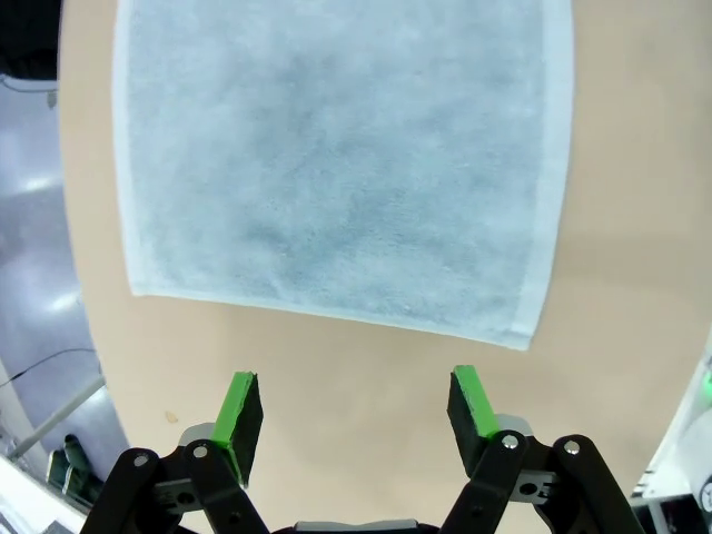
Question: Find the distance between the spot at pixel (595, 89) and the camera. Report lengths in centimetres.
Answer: around 20.1 centimetres

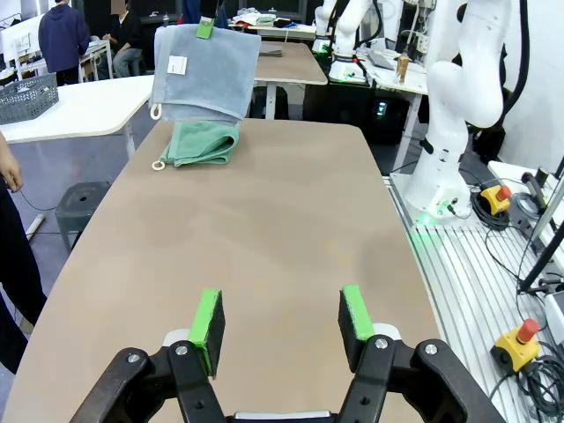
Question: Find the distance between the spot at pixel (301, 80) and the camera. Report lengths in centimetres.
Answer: around 161.4 centimetres

